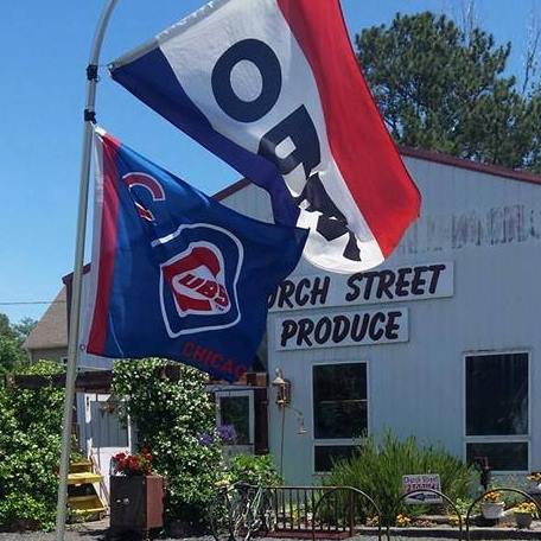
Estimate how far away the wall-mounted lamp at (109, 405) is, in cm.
1582.0
